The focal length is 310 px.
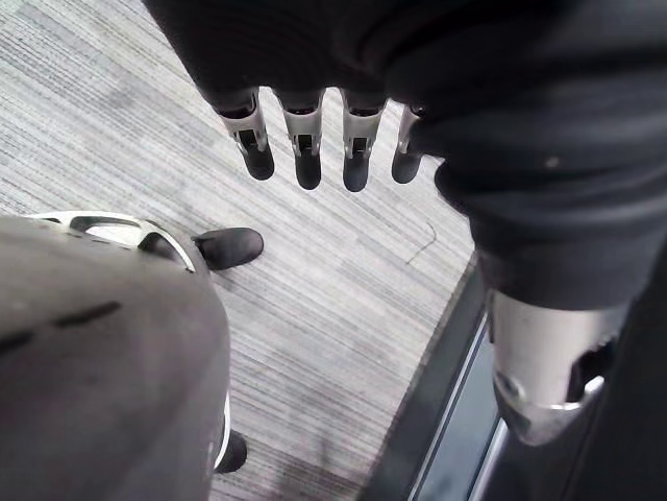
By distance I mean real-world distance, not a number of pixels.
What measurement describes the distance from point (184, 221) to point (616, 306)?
1.878 feet

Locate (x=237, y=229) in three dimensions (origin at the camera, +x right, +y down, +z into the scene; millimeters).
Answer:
(-182, -53, 544)

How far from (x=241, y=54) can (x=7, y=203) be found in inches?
23.99

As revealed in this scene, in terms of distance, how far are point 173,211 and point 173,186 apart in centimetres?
4.2

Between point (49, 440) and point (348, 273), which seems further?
point (348, 273)

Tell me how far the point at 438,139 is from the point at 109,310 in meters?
0.133

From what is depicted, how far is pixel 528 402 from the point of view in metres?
0.090

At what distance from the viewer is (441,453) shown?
558mm

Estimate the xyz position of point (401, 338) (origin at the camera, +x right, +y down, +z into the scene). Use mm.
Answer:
(120, 162, 653)

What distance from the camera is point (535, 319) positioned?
76 mm

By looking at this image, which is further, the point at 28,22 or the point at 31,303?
the point at 28,22

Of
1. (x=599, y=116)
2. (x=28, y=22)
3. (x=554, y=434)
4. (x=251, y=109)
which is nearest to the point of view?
(x=599, y=116)

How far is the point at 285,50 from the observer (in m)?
0.075

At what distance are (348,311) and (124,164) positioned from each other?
17.88 inches

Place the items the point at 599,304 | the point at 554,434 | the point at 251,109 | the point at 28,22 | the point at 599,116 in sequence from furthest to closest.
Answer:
the point at 28,22 → the point at 251,109 → the point at 554,434 → the point at 599,304 → the point at 599,116

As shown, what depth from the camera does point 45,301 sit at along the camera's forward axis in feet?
0.340

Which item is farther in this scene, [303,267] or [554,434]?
[303,267]

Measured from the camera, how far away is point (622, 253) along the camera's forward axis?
2.39 inches

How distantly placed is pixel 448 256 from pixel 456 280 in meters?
0.057

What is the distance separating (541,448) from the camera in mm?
618

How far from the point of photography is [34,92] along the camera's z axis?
0.474 m

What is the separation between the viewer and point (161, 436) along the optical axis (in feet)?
0.406

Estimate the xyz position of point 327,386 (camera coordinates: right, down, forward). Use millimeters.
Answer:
(-30, 241, 603)
